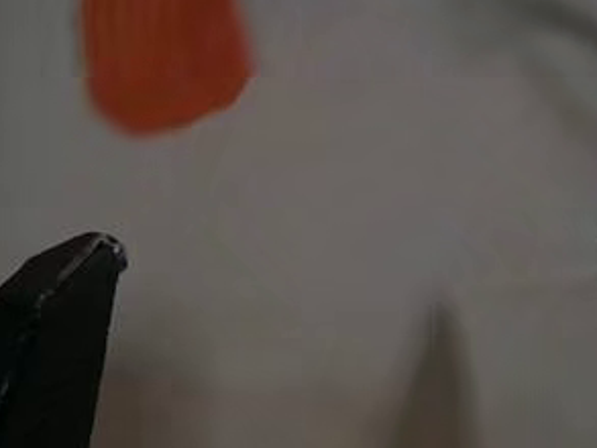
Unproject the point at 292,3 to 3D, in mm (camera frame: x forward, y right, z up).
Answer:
(177, -1, 48)

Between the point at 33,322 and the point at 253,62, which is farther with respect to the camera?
the point at 253,62

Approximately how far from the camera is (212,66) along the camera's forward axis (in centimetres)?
17.7

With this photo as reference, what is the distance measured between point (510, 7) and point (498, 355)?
7.5 cm

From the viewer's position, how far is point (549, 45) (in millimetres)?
175

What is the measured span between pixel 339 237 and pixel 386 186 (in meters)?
0.01

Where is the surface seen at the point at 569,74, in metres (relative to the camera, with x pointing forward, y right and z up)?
(0.175, 0.059, 0.032)

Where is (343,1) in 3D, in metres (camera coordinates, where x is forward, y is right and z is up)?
(0.176, 0.010, 0.048)

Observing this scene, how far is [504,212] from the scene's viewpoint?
0.572ft

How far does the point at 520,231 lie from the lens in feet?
0.57

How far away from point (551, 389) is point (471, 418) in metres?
0.02

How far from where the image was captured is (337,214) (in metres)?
0.17

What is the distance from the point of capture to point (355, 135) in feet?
0.57

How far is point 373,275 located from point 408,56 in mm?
48

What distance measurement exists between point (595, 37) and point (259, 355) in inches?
3.92

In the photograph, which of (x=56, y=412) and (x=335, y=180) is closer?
(x=56, y=412)

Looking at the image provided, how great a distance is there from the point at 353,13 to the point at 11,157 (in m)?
0.08

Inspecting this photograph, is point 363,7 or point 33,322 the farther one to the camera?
point 363,7

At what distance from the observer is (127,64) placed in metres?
0.18

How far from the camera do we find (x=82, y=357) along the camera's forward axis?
0.10 m

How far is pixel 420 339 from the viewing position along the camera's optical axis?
0.571 ft
